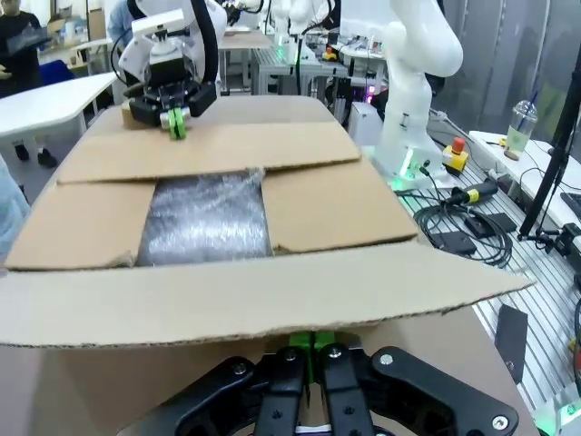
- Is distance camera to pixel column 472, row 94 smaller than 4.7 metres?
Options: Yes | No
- Yes
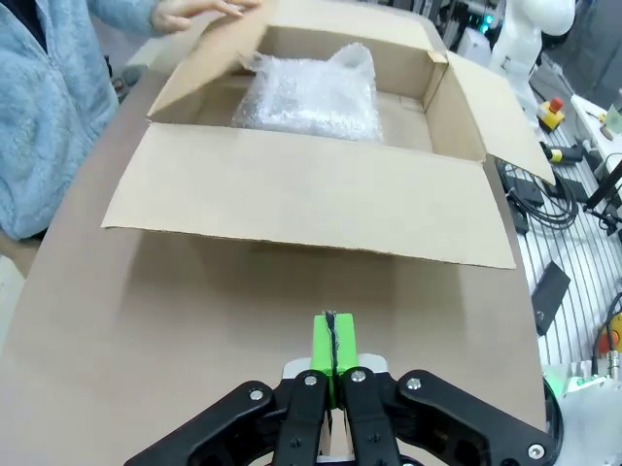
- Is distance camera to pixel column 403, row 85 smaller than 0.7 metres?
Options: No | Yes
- Yes
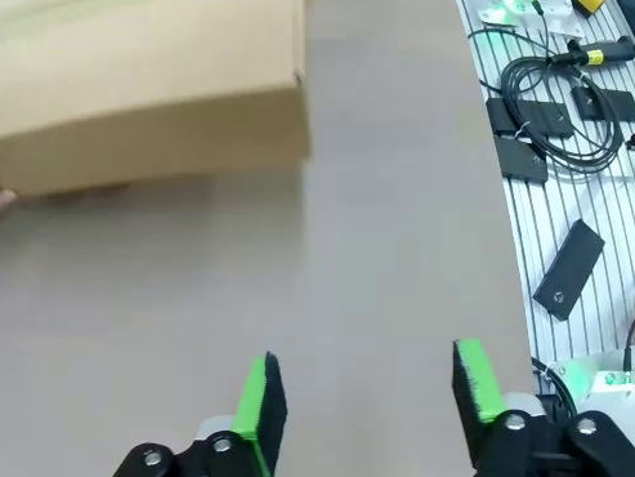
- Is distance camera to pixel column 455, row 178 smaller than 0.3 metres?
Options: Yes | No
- No
